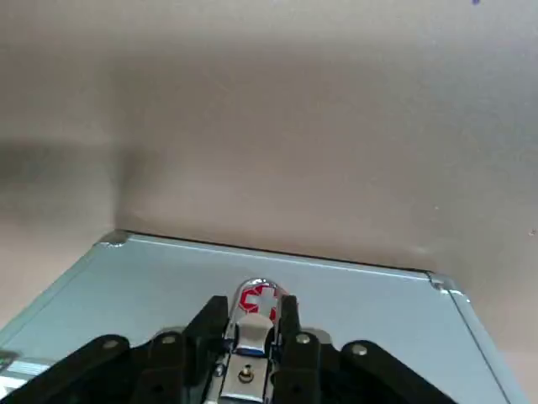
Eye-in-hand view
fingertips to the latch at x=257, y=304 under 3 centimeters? Yes
